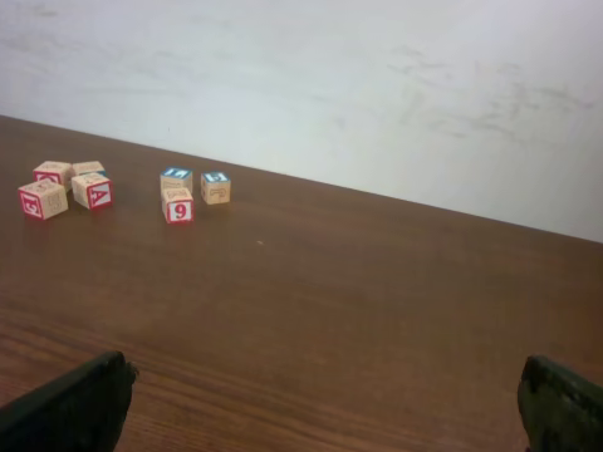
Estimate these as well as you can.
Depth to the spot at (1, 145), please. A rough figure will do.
61cm.
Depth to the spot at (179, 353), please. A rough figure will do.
31cm.
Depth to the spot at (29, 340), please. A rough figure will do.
31cm.
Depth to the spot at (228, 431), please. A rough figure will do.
26cm.
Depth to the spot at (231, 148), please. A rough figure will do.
65cm.
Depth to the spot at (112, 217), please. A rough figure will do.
47cm.
